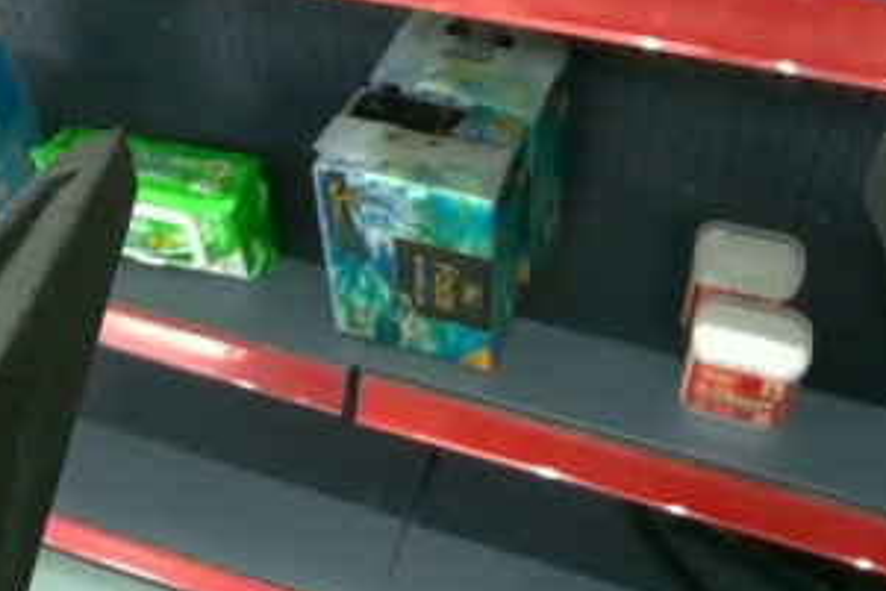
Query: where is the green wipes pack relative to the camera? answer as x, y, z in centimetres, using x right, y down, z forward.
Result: (-18.8, 2.1, 75.7)
